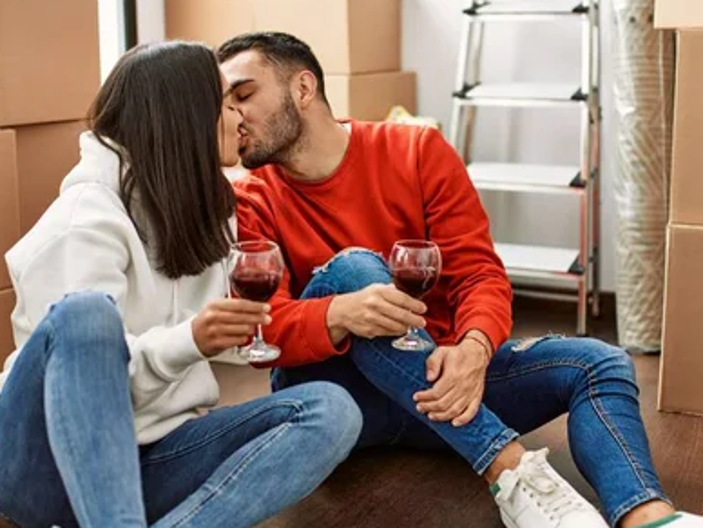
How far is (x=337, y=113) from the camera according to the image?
11.7 feet

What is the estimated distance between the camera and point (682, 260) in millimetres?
2565

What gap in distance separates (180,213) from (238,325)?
26 cm

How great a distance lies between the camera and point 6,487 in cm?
168

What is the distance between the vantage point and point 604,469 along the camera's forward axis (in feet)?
6.00

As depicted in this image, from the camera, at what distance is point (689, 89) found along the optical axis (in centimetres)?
252

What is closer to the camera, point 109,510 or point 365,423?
point 109,510

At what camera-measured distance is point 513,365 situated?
2111 mm

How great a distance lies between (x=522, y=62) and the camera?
3724 mm

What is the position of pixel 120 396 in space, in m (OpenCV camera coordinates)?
(-0.31, 0.18, 1.52)

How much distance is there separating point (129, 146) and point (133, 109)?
2.3 inches

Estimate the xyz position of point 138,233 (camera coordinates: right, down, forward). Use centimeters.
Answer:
(-34, -5, 181)

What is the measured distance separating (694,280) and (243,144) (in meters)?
1.12

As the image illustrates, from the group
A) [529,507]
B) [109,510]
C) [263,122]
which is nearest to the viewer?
[109,510]

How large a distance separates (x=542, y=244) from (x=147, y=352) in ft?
7.70

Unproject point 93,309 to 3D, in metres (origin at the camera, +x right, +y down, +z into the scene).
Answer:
(-0.35, 0.06, 1.53)

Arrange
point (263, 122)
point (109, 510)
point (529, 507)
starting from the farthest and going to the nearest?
point (263, 122) > point (529, 507) > point (109, 510)

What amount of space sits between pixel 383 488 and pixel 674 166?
103 centimetres

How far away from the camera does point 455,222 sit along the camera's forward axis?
220 centimetres

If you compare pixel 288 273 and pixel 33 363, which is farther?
pixel 288 273

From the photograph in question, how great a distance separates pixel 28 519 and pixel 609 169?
96.4 inches

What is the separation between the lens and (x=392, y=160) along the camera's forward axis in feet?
7.29

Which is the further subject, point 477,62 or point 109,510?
point 477,62
